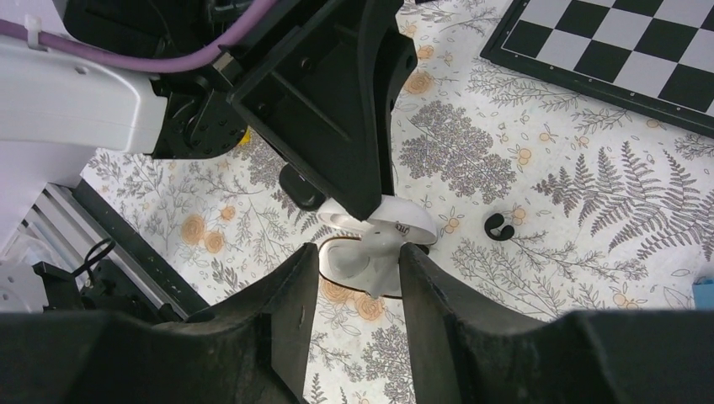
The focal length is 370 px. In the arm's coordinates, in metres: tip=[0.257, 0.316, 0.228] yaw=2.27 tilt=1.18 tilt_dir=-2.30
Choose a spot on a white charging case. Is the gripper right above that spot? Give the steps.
White charging case: pixel (397, 212)
Spot straight below the gripper: (368, 255)
Gap right in the image ≈ 0.016 m
Gap up in the image ≈ 0.015 m
Image right, in the arm's axes = (cos(yaw), sin(yaw)) = (cos(2.27), sin(2.27)) = (-0.644, 0.765)
Image up, in the arm's axes = (-sin(yaw), cos(yaw)) = (-0.765, -0.644)
Move = gap right × image right + gap up × image up = 0.016 × (-0.644, 0.765) + 0.015 × (-0.765, -0.644) = (-0.022, 0.003) m
Target = tip + move = (0.257, 0.316) + (-0.022, 0.003) = (0.235, 0.319) m
Length of the move = √((-0.022)² + 0.003²) = 0.022 m
Lined up (within 0.02 m)? 0.022 ≥ 0.02, so no
